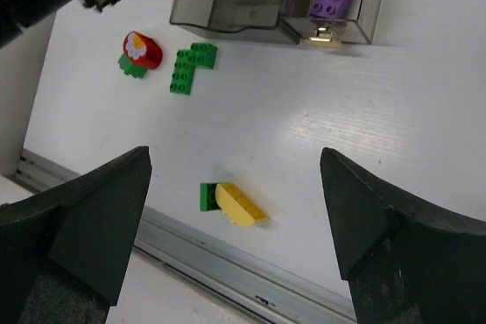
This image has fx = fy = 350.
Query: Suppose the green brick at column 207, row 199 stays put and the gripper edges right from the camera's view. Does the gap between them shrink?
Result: No
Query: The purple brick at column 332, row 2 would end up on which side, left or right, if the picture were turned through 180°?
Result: Left
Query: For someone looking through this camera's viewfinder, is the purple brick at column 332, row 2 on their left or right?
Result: Right
